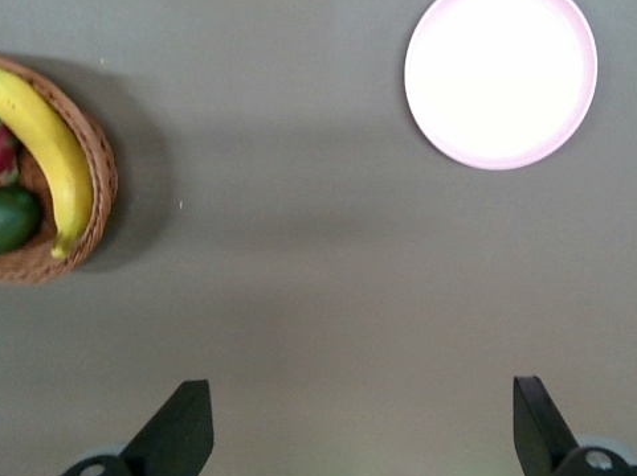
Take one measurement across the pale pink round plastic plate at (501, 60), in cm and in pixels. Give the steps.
Real span ≈ 19.6 cm
Edges: (405, 70), (596, 70)
Span in pixels = 596 − 405 = 191 px
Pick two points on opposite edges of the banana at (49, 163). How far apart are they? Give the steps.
Real span ≈ 17.5 cm
Edges: (8, 72), (81, 233)
Span in pixels = √((81 − 8)² + (233 − 72)²) = 177 px
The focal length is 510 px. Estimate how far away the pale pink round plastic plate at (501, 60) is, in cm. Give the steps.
Distance = focal length × real span / span in pixels = 510 × 19.6 / 191 = 52.3 cm
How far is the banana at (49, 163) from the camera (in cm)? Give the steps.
Distance = focal length × real span / span in pixels = 510 × 17.5 / 177 = 50.4 cm
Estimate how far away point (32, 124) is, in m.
0.497
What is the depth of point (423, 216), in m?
0.593
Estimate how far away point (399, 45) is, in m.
0.546
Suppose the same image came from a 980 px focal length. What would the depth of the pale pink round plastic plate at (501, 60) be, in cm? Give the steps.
Distance = focal length × real span / span in pixels = 980 × 19.6 / 191 = 100.6 cm
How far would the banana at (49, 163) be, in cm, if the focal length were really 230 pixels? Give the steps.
Distance = focal length × real span / span in pixels = 230 × 17.5 / 177 = 22.7 cm
